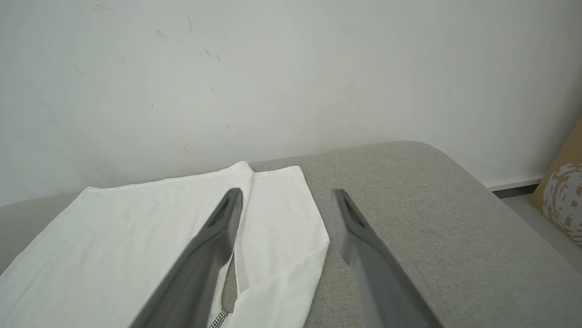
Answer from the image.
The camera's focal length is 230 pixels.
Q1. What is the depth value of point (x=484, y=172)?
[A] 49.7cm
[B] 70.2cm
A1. B

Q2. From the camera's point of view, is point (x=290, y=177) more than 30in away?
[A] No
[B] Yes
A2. A

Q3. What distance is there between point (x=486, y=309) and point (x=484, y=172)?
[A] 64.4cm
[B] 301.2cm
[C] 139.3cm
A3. A

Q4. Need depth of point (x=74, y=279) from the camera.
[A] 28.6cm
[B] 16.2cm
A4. A

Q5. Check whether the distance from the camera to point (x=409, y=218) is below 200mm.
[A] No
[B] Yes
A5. A

